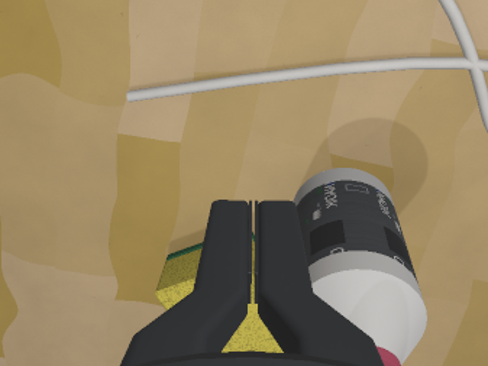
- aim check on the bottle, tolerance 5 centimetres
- no
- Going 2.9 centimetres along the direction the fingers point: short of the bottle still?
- yes
